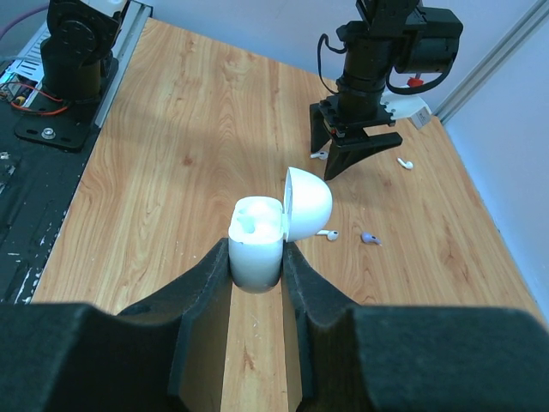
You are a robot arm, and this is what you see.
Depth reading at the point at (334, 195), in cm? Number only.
52.5
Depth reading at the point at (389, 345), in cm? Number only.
3.2
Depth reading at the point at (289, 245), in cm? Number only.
13.6
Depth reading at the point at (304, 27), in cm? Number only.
68.6
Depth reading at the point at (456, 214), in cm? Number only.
62.2
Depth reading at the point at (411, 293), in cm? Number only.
46.4
